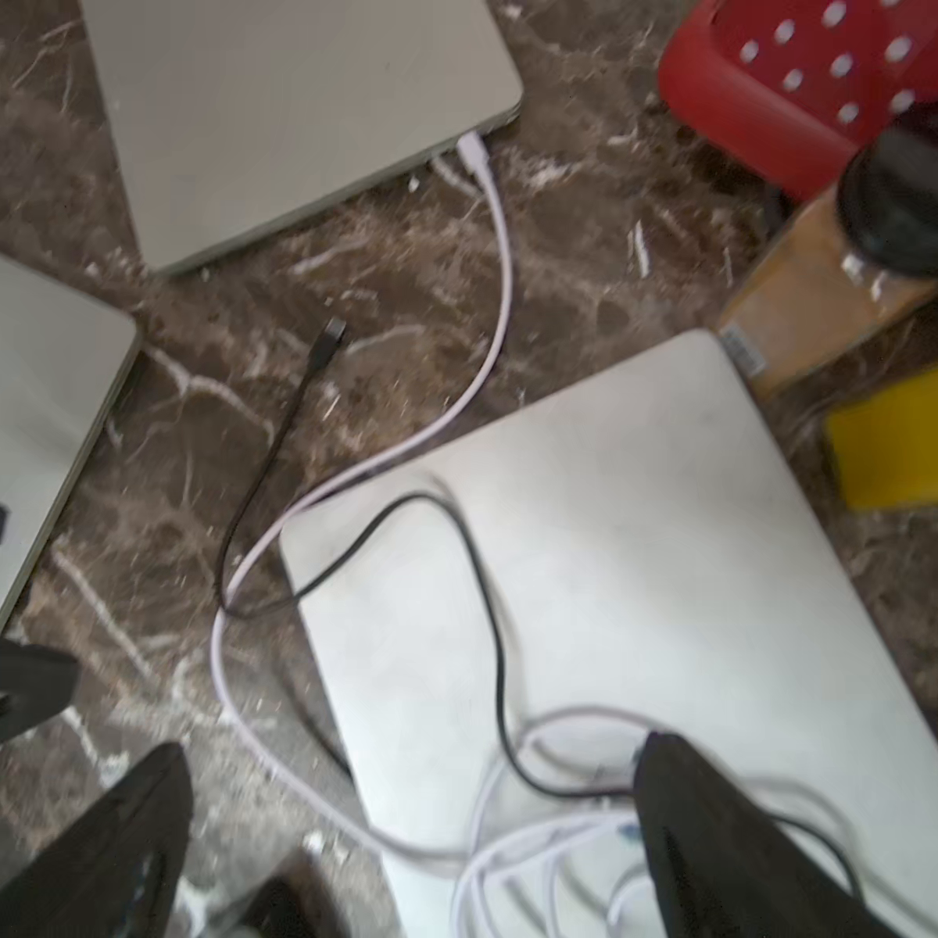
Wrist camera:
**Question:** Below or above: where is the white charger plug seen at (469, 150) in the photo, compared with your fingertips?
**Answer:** Above.

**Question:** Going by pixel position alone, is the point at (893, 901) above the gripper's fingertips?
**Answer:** No.

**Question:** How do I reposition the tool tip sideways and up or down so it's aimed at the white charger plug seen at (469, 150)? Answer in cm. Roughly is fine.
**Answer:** Right: 2 centimeters; up: 10 centimeters.

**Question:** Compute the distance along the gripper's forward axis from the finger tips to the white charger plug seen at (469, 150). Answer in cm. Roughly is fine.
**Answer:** Approx. 24 centimeters.

